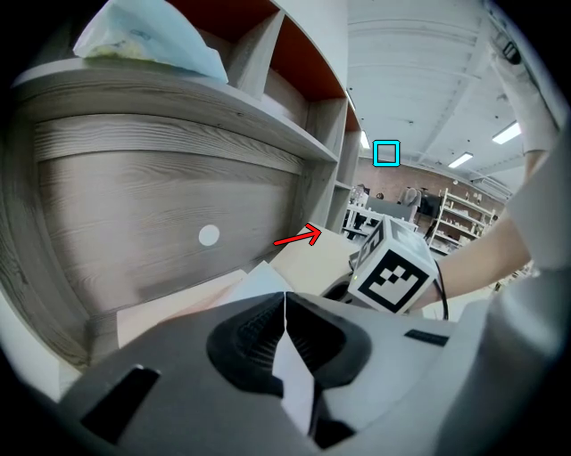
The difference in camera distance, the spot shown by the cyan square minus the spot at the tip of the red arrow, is three hundred thirty-one centimetres.
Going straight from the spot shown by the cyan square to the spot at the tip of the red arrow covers five hundred forty-four centimetres.
